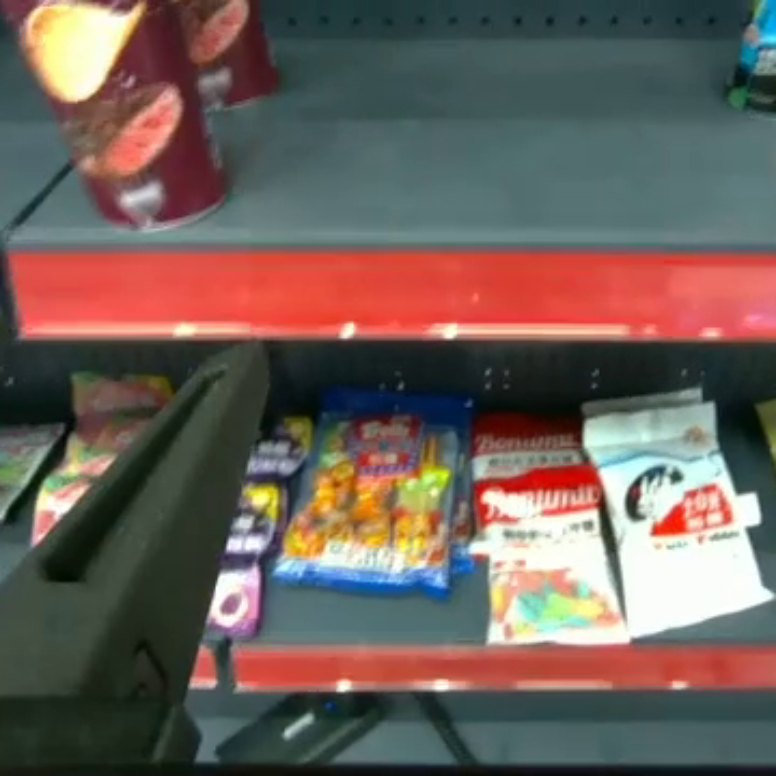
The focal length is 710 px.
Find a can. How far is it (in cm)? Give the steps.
Pixel: (106, 54)
Edge pixels: (60, 127), (191, 67)
Apparent span = √((191 − 60)² + (127 − 67)²) = 144 px
Actual span ≈ 6.3 cm
Distance from the camera = focal length × actual span ÷ apparent span = 710 × 6.3 ÷ 144 = 31.1 cm
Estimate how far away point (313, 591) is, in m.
0.660
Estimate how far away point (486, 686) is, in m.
0.644
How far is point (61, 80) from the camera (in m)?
0.295
